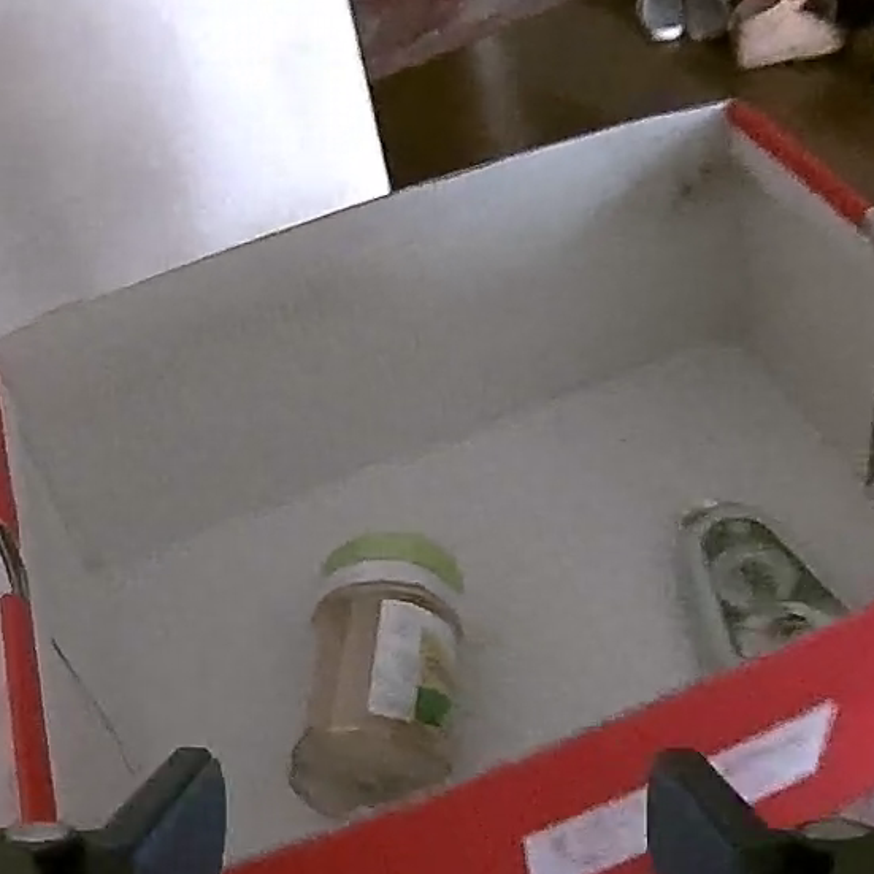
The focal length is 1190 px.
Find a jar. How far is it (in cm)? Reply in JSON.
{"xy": [384, 624], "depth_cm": 32.6}
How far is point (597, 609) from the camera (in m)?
0.369
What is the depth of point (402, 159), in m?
2.071
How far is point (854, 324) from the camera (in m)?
0.358
